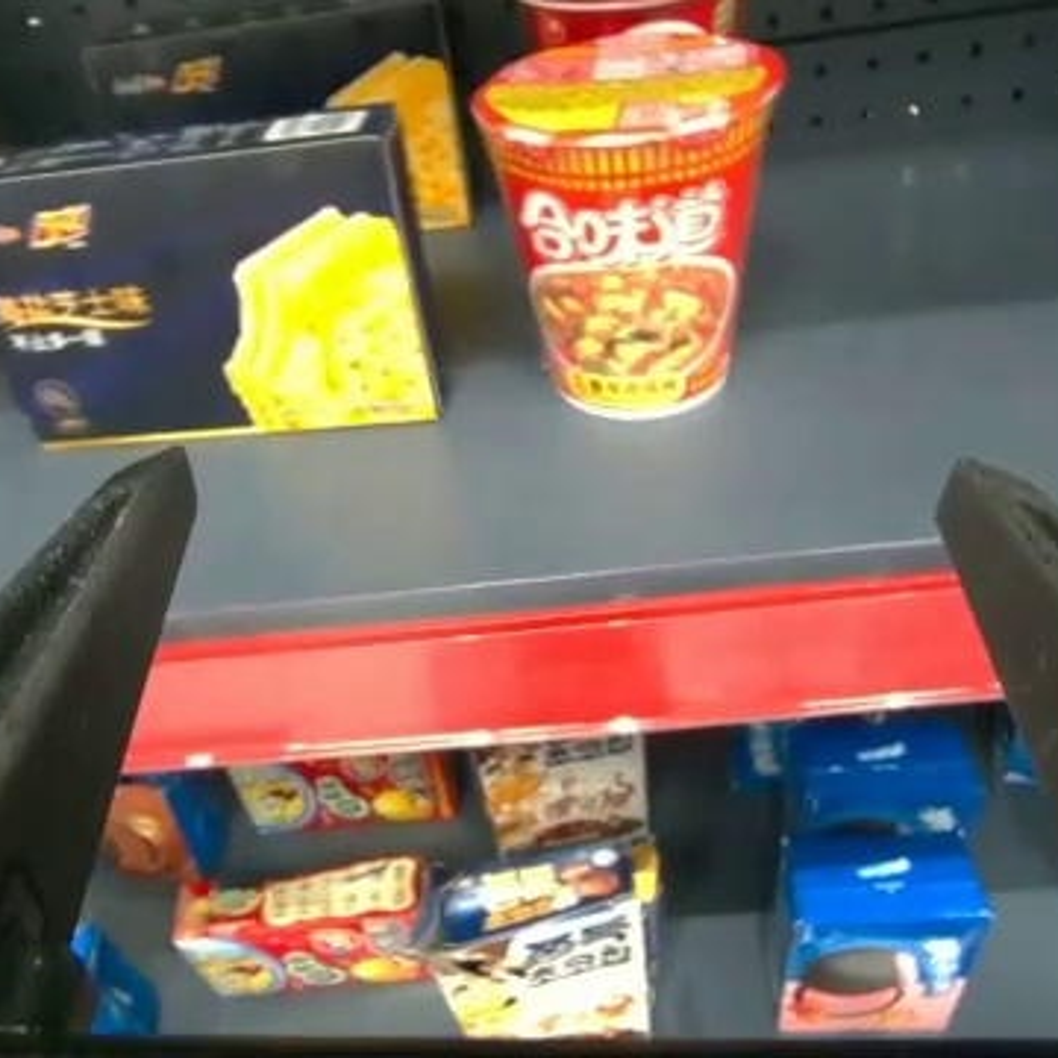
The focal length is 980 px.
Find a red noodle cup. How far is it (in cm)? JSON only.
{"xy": [624, 116], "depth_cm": 26.8}
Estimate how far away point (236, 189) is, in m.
0.291
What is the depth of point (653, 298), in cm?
29.7
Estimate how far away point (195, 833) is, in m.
0.613
